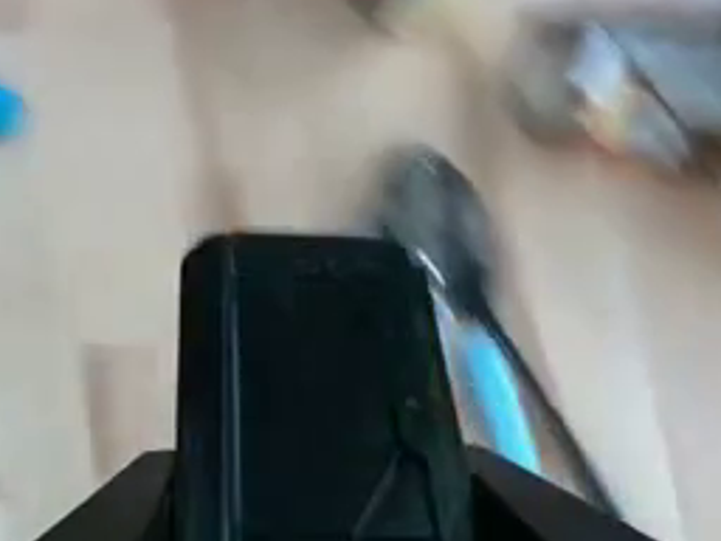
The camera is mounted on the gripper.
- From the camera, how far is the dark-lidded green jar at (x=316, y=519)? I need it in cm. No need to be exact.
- Roughly 8 cm
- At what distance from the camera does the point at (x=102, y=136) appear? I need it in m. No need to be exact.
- Roughly 0.35 m
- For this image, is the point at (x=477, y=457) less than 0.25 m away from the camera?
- Yes
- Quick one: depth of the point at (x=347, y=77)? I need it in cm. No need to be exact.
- Roughly 38 cm
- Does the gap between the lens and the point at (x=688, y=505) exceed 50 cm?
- No
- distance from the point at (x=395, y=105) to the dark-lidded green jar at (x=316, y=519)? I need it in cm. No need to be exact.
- Roughly 31 cm
